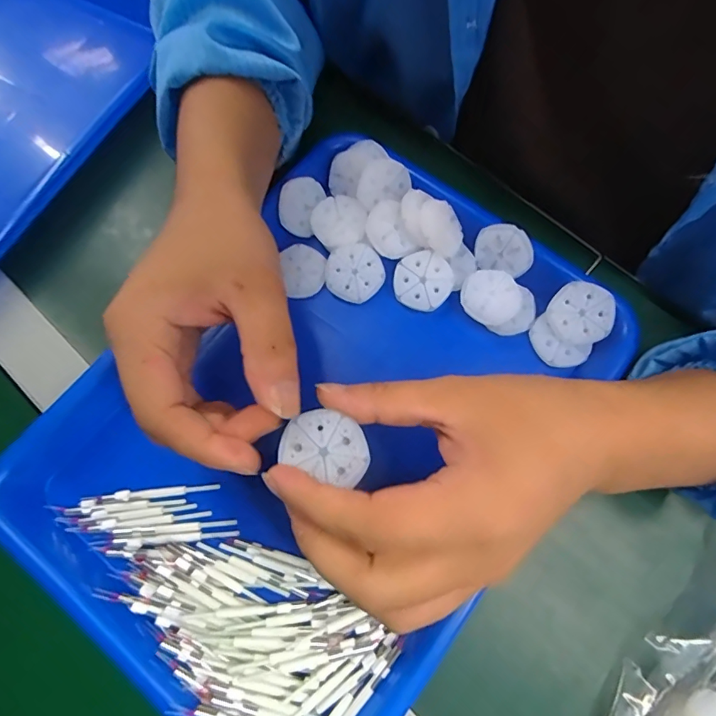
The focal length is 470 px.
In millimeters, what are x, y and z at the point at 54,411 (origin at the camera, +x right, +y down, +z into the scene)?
(-175, 31, 271)

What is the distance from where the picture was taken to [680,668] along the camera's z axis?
245 mm

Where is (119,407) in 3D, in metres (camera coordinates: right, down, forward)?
(-0.146, 0.030, 0.288)

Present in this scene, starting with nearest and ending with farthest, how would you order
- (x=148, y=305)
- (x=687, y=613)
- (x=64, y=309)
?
(x=148, y=305)
(x=687, y=613)
(x=64, y=309)

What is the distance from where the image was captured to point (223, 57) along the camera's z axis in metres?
0.261

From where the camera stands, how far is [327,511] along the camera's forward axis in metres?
0.175

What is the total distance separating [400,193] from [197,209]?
0.475 feet

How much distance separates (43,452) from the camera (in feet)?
0.886

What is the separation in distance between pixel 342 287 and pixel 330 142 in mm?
105

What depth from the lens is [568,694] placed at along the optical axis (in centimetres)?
25.7

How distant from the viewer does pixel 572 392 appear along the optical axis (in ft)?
0.739

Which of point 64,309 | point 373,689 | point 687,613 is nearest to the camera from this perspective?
point 373,689

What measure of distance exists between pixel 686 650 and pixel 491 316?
0.684 feet

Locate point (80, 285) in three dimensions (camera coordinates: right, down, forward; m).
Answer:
(-0.194, -0.051, 0.328)

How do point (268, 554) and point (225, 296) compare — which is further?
point (268, 554)

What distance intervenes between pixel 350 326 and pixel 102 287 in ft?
0.576

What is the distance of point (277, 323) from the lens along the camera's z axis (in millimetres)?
200

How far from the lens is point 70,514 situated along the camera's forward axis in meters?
0.270

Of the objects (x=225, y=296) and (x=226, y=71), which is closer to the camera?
(x=225, y=296)

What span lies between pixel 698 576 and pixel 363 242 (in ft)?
0.924

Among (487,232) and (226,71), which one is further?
(487,232)

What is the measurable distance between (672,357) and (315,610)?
0.241 m

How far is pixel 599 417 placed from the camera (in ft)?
0.714
